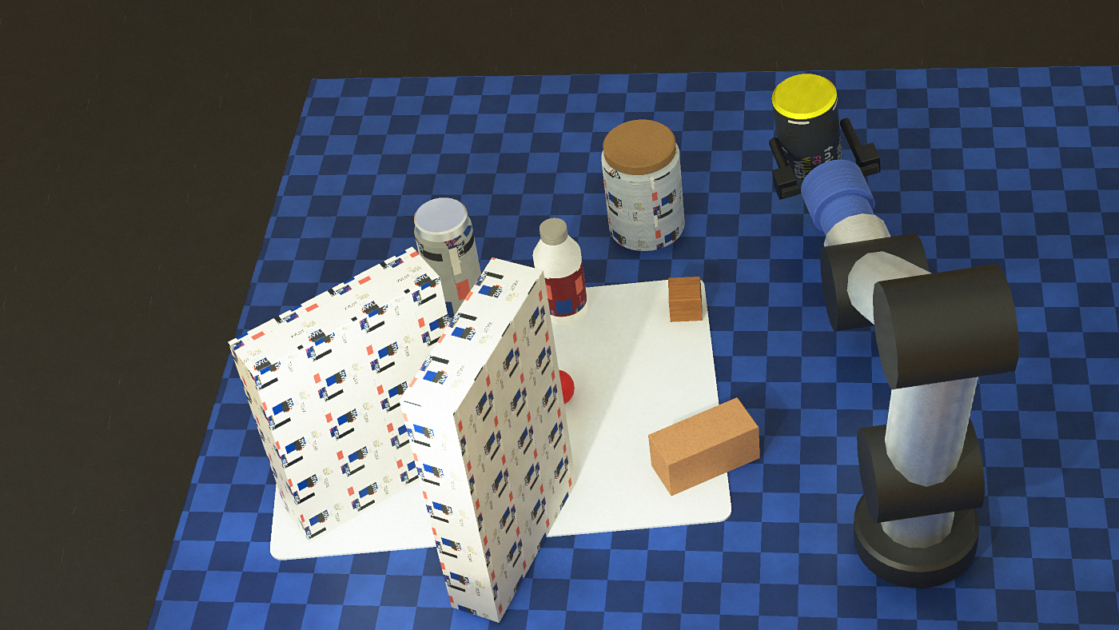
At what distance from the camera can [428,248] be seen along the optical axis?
6.556 ft

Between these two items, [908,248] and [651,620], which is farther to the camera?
[908,248]

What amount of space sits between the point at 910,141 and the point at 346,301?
2.671 ft

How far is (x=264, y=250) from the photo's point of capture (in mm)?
2220

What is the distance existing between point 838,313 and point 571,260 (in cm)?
29.9

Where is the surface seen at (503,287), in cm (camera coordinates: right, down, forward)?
(-5.1, -2.5, 168.1)

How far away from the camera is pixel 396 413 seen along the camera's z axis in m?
1.859

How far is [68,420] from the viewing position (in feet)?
10.812

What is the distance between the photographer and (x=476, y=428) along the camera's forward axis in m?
1.636

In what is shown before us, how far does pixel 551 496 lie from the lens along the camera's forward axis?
1.858 meters

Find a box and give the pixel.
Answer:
[704,446]

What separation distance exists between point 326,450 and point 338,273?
394 millimetres

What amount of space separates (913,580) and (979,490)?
0.126 m

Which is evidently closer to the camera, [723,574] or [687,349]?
[723,574]

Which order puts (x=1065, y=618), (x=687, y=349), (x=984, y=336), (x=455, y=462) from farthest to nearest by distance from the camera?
1. (x=687, y=349)
2. (x=1065, y=618)
3. (x=455, y=462)
4. (x=984, y=336)

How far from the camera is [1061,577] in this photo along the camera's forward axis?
5.844 ft

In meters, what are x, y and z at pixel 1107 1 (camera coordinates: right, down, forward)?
(1.139, -0.652, 3.811)

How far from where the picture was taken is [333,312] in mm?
1756
